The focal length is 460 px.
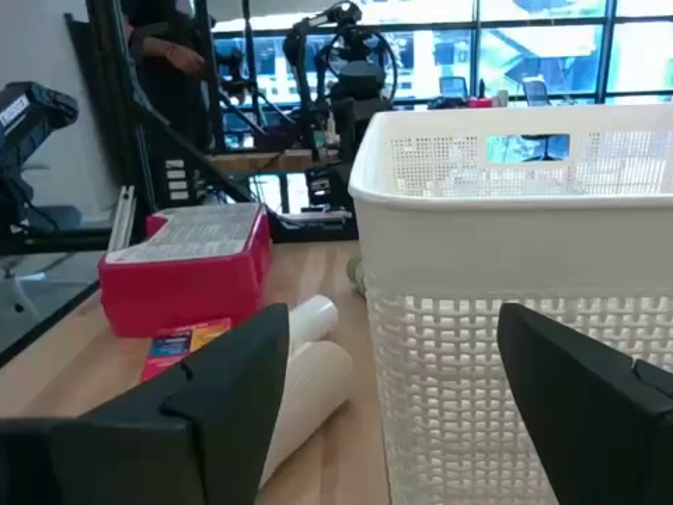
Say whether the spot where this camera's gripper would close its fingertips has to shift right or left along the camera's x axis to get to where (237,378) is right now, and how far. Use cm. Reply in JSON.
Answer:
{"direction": "left", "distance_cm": 3.2}

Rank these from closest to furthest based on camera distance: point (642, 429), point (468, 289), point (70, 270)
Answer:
point (642, 429)
point (468, 289)
point (70, 270)

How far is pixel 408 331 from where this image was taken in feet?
0.563

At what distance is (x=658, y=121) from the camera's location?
397mm

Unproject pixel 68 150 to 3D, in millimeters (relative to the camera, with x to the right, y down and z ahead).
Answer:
(-1730, -657, 3036)

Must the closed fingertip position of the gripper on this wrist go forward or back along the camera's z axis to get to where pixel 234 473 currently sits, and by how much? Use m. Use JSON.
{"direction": "back", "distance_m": 0.036}

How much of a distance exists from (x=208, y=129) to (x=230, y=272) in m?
1.447

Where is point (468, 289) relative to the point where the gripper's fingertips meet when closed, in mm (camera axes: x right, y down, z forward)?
(30, -6, 52)

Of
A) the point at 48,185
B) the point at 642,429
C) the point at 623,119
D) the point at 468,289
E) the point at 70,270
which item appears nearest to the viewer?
the point at 642,429

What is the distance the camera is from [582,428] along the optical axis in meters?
0.073

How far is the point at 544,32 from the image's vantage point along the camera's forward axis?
10.942ft

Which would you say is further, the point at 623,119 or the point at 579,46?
the point at 579,46

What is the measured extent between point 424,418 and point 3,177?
0.810 metres

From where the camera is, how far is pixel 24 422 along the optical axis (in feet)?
0.118

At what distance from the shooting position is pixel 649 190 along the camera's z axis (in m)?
0.409

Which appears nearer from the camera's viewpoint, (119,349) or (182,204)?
(119,349)

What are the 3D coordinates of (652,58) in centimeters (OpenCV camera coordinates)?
(242.7, -149.0, 334.2)

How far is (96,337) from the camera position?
0.498 meters

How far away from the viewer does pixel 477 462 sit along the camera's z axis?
7.64 inches

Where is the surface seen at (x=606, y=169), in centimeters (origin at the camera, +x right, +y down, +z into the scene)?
(25.2, -7.8, 41.0)

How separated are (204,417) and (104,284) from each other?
0.465 metres

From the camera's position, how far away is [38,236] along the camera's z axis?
0.815 metres

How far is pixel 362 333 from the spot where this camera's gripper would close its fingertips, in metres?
0.364

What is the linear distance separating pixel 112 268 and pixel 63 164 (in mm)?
3043

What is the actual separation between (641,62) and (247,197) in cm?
386.1

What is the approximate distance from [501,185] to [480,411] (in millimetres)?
290

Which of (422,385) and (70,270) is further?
(70,270)
